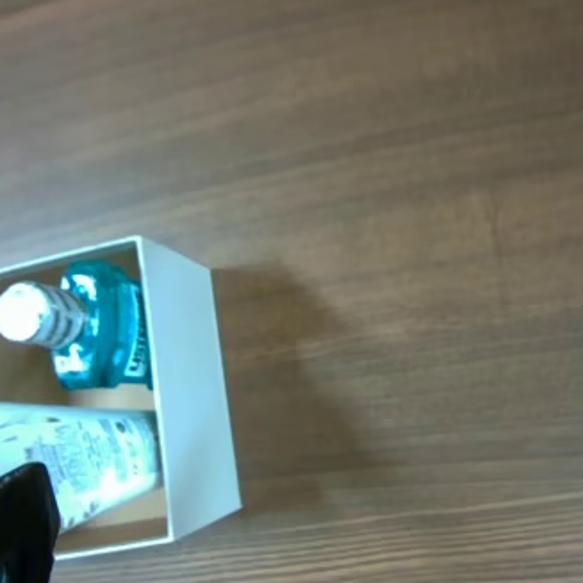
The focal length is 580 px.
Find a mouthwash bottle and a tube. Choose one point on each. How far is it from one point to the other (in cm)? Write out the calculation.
Mouthwash bottle: pixel (81, 318), depth ~ 31.3 cm
Tube: pixel (93, 444), depth ~ 31.0 cm
Offset in the image plane ~ 6.9 cm
Depth offset = 31.3 - 31.0 = 0.3 cm
Total distance = sqrt(offset in the image plane**2 + depth offset**2) = sqrt(6.9**2 + 0.3**2) = 6.9 cm
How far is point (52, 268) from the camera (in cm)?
39.2
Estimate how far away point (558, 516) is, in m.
0.380
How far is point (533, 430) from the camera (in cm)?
39.3
